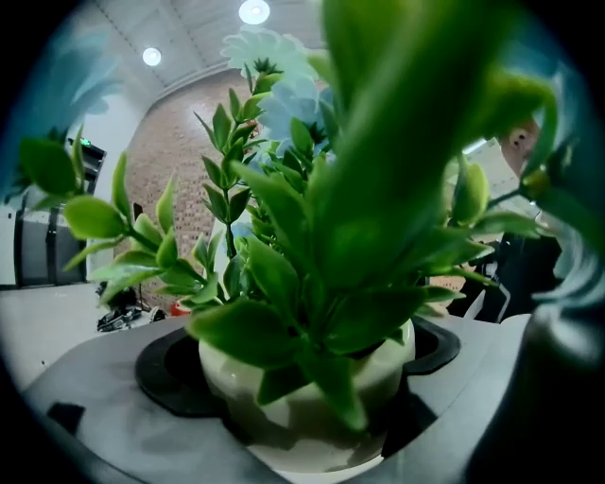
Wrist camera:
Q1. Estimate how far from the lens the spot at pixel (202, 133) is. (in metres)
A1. 1.67 metres

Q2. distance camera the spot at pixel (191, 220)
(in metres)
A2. 1.58 metres

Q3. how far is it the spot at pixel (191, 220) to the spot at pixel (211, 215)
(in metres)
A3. 0.33 metres

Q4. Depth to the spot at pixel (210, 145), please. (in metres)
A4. 1.65 metres

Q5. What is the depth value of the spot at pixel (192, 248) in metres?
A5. 1.56 metres

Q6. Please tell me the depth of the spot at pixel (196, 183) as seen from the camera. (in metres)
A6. 1.61 metres

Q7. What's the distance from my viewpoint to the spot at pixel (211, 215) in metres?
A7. 1.58 metres

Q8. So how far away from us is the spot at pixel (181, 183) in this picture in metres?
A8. 1.62 metres

